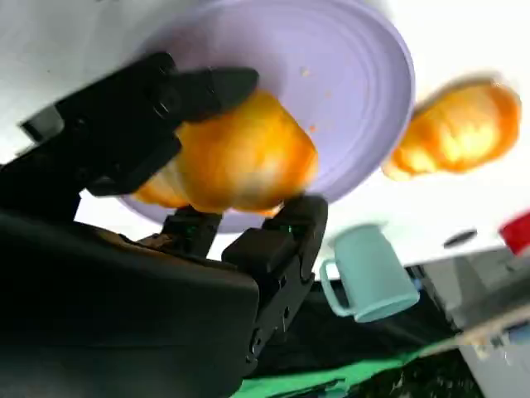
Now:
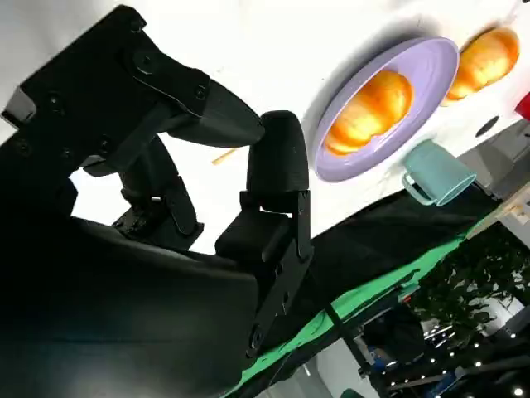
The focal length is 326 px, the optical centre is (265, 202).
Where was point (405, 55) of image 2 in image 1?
[315, 38]
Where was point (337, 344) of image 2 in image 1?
out of view
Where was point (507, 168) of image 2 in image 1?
[479, 295]
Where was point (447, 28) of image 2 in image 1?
[409, 33]
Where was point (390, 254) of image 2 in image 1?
[311, 351]
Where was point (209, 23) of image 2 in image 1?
out of view
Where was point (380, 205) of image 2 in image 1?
hidden
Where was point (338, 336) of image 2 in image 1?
out of view
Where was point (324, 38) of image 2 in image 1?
out of view
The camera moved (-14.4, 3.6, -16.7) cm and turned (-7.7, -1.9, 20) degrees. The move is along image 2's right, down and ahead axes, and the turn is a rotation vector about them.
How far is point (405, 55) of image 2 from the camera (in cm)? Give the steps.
Same point in image 1: (315, 38)
Lens distortion: small
Corrected for the turn = (315, 38) rotated by (7.7, 1.9, -20) degrees = (258, -31)
Disparity in x = 258 - 405 = -147 px
Pixels from centre = 258 - 265 = -7 px
Depth = (focal length * move right - pixels from centre * move ahead) / disparity = (326 * (-14.4) - (-7) * (-16.7)) / (-147) = (-4694.4 - 116.9) / (-147) = -4811.3 / (-147) = 32.7 cm
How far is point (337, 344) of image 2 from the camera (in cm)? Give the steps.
Same point in image 1: out of view, so can't triangulate
Depth ≈ 164.0 cm
